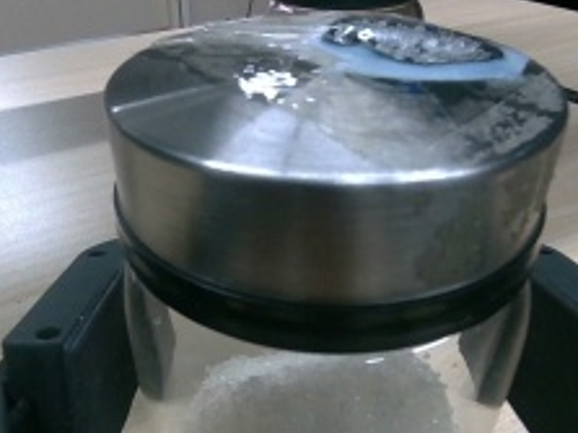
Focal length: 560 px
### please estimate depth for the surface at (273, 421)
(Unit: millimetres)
~68 mm

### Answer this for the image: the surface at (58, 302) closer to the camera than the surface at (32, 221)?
yep

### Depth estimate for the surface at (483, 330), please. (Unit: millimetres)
~69 mm

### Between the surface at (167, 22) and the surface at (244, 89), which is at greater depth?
the surface at (167, 22)

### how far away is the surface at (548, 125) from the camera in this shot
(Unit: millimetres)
~64 mm

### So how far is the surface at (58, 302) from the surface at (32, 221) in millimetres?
~230 mm

